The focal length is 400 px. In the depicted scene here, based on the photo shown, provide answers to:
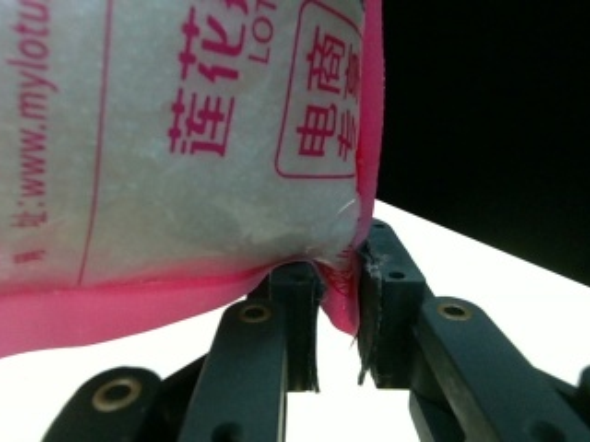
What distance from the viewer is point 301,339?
3.14 inches

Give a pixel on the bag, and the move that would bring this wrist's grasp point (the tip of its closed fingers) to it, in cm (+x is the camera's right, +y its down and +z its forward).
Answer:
[137, 166], offset (-3.5, -1.6, -5.1)

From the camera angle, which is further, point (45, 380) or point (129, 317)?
point (45, 380)

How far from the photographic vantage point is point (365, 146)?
86mm

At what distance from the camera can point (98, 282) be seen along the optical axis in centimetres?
7.2

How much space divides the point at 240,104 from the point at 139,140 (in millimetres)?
17

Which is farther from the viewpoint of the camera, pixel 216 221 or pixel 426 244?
pixel 426 244

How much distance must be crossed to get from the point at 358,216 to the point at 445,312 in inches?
1.06

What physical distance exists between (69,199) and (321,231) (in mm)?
46

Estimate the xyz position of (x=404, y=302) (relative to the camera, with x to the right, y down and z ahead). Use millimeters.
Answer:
(21, 16, 76)

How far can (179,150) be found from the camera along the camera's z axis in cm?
6.4

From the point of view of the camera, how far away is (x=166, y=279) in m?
0.078

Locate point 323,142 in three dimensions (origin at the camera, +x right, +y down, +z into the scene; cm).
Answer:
(0.5, -1.5, 7.5)

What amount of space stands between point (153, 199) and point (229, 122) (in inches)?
0.70

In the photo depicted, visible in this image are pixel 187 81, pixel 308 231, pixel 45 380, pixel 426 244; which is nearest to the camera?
pixel 187 81

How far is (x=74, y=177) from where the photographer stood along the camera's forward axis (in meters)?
0.059

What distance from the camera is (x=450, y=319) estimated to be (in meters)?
0.069

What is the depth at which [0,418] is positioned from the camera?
0.498ft
